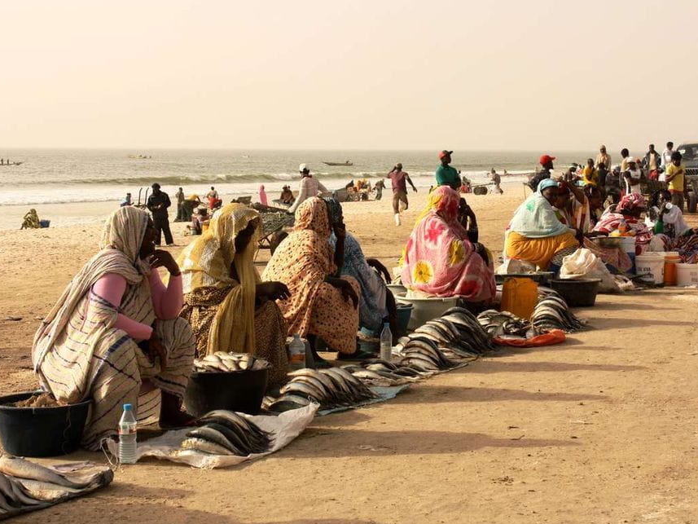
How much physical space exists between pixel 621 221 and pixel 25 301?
6924mm

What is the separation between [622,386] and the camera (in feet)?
22.8

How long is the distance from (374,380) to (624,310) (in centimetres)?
432

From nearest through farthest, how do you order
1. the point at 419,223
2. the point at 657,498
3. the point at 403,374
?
the point at 657,498 → the point at 403,374 → the point at 419,223

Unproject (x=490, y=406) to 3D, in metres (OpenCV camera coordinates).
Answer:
(0.85, 0.87, 6.47)

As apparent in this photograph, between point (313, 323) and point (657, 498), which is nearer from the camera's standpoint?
point (657, 498)

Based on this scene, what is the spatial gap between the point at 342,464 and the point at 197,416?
4.13 feet

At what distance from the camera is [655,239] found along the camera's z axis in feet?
43.2

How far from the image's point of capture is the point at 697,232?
13.4 metres

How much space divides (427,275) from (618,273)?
3.54 metres

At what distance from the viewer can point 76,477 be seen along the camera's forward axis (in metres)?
4.77

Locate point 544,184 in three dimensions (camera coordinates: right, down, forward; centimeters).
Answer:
(212, -84, 1166)

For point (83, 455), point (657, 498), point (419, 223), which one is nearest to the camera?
point (657, 498)

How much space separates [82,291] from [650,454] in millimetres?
2969

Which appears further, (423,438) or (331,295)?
(331,295)

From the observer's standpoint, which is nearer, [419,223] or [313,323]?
[313,323]

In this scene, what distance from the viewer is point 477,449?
214 inches

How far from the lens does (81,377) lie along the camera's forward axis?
5430 mm

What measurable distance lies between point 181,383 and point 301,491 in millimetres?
1348

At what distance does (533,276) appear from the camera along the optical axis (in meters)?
10.5

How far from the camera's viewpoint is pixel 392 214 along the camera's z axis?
90.9 ft

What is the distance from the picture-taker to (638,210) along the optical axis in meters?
13.3

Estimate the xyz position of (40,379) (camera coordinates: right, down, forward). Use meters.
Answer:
(-1.61, 0.61, 5.61)
